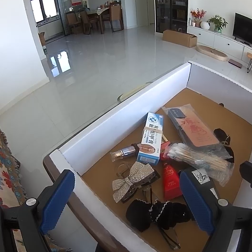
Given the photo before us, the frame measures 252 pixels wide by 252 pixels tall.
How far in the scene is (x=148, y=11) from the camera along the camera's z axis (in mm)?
3364

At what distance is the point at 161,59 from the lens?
1.915 m

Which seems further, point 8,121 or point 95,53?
point 95,53

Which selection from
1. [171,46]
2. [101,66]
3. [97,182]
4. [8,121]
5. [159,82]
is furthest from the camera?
[171,46]

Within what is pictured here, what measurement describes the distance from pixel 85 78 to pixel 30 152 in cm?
111.1

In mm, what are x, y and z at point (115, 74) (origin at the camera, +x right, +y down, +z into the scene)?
(-122, -617, 1692)

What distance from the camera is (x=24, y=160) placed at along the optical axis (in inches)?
39.10

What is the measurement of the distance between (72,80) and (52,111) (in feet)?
1.888

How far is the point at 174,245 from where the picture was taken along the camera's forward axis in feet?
0.599

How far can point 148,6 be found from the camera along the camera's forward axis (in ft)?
10.614

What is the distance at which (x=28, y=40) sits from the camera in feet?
4.688

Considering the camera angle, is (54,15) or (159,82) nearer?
(159,82)

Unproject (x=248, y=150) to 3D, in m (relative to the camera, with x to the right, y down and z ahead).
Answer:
(0.335, 0.063, 0.292)

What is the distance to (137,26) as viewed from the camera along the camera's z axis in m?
3.531

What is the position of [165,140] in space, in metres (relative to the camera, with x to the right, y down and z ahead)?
(0.092, 0.034, 0.332)

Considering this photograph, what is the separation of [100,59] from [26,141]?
1568 millimetres

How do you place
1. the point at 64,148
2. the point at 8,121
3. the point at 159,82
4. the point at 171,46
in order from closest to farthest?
the point at 64,148, the point at 159,82, the point at 8,121, the point at 171,46

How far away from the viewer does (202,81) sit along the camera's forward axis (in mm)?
429

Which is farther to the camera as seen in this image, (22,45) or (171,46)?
(171,46)

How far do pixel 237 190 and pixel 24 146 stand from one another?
1447mm

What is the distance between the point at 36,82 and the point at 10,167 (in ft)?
5.460

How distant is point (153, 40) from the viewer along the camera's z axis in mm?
2520

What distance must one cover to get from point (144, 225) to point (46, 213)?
200mm
